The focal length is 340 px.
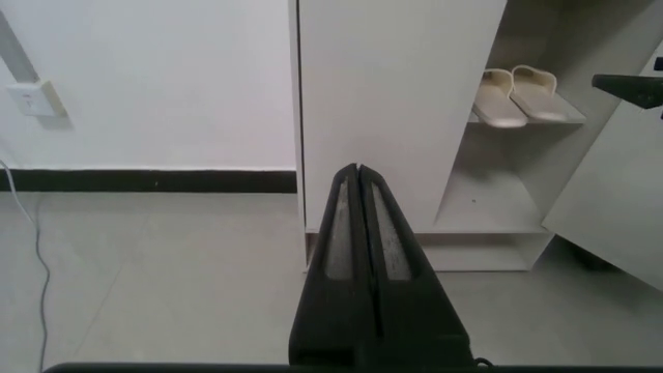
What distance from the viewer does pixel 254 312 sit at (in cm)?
72.4

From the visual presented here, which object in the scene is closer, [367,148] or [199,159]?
[367,148]

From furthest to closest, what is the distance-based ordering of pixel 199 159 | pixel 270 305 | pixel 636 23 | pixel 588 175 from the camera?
pixel 199 159, pixel 270 305, pixel 588 175, pixel 636 23

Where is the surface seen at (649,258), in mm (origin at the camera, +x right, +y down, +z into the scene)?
(576, 120, 593)

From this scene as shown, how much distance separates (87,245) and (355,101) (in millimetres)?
756

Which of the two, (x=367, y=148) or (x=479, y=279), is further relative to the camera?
(x=479, y=279)

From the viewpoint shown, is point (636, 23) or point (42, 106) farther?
point (42, 106)

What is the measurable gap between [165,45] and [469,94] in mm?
623

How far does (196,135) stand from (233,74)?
19.7 centimetres

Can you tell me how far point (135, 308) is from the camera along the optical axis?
720 mm

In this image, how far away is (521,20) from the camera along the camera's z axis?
695mm

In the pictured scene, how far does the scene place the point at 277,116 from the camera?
831 mm

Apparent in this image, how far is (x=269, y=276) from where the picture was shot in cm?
78.7

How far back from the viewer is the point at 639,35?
0.504 m

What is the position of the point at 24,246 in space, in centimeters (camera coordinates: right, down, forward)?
(-73.8, 13.3, 81.9)

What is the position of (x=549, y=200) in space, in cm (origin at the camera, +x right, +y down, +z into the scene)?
(46.7, 1.9, 70.1)

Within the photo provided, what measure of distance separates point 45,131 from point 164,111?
0.311 meters

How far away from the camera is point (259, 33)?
709 mm

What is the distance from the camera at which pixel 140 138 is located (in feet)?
2.813

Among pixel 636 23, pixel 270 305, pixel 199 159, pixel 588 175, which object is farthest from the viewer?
pixel 199 159

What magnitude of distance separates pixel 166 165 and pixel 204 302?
1.297 ft

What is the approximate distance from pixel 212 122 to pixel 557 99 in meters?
0.757

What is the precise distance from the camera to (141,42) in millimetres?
714
